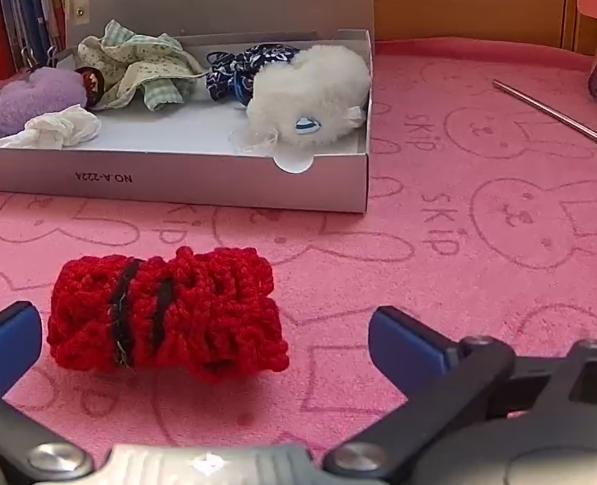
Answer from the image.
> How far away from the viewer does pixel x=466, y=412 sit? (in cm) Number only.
7.6
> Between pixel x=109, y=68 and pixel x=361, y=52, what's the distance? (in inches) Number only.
8.5
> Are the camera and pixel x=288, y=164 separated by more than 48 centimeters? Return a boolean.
false
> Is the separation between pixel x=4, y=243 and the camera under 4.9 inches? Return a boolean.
false
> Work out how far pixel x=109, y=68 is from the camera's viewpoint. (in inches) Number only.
15.7
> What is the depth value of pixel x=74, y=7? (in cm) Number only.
45.6
